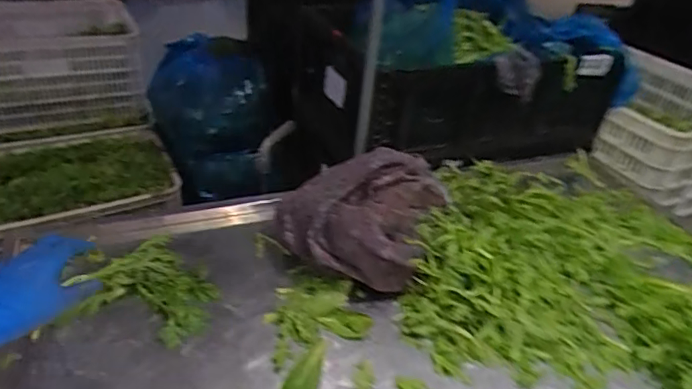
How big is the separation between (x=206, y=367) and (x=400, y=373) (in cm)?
23.4

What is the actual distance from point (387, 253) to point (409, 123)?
32.3 cm

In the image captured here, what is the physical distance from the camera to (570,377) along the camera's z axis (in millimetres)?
652

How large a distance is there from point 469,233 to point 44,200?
1113mm

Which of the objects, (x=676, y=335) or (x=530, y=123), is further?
(x=530, y=123)

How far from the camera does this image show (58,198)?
1.32m

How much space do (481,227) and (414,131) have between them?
25.5 centimetres

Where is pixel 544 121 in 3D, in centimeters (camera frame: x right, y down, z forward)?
(42.2, -15.5, 108.4)

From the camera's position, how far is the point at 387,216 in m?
0.72

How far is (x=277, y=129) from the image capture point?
3.942 feet

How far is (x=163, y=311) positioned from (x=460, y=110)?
0.65 metres

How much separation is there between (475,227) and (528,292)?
0.12 m

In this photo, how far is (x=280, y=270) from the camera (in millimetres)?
749

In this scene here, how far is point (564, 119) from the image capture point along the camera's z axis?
109.2 centimetres

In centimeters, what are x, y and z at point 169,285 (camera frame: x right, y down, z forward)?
(-23.4, 12.0, 67.5)

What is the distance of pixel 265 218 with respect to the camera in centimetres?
85.1

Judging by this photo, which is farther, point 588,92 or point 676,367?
point 588,92

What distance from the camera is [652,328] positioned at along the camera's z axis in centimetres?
68.5

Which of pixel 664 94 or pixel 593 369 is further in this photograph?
pixel 664 94

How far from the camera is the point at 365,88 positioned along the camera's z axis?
33.95 inches

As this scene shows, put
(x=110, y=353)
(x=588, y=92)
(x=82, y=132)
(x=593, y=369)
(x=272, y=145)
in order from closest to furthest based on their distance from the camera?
(x=110, y=353) < (x=593, y=369) < (x=588, y=92) < (x=272, y=145) < (x=82, y=132)

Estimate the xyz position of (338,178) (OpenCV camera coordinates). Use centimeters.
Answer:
(-1.1, -2.2, 72.2)

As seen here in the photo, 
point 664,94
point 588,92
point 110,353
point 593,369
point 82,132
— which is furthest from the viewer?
point 82,132
